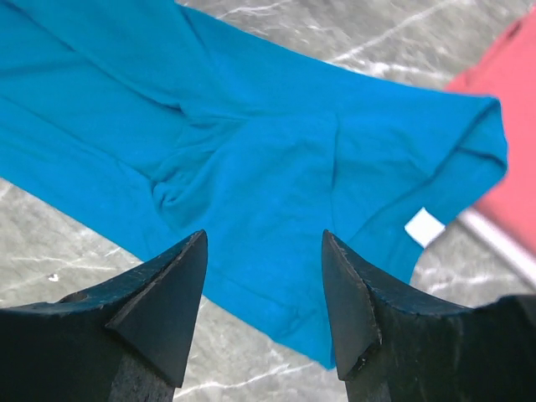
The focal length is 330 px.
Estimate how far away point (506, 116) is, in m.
0.271
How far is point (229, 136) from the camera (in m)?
0.307
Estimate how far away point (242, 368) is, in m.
0.292
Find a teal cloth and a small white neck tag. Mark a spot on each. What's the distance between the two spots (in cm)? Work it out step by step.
Teal cloth: at (157, 121), depth ≈ 30.8 cm
Small white neck tag: at (423, 228), depth ≈ 28.3 cm
Gap across the image ≈ 25.8 cm
Depth gap = 30.8 − 28.3 = 2.5 cm
Straight-line distance = √(gap across the image² + depth gap²) = √(25.8² + 2.5²) = 25.9 cm
